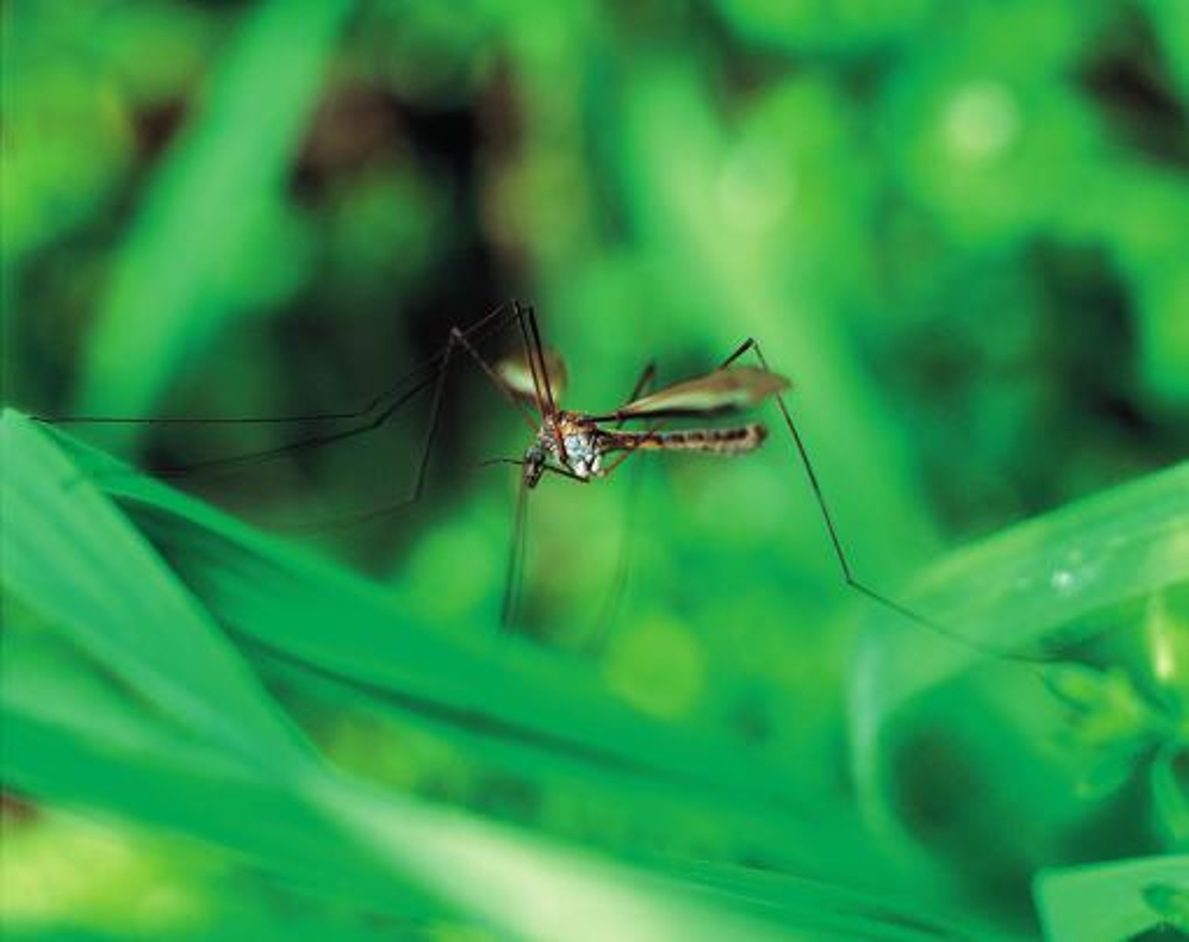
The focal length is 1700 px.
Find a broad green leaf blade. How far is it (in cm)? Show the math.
Pixel: (483, 686)
Edge pixels: (57, 434), (924, 889)
Apparent size = √((924 − 57)² + (889 − 434)²) = 979 px
Physical size ≈ 5.2 cm
Distance from the camera = focal length × physical size / apparent size = 1700 × 5.2 / 979 = 9.0 cm
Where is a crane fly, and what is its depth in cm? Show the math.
Pixel: (558, 434)
Edge pixels: (40, 420), (1047, 658)
Apparent size = √((1047 − 40)² + (658 − 420)²) = 1035 px
Physical size ≈ 6.8 cm
Distance from the camera = focal length × physical size / apparent size = 1700 × 6.8 / 1035 = 11.2 cm
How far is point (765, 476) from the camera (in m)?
0.14
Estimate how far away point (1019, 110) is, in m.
0.13
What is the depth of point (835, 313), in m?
0.14
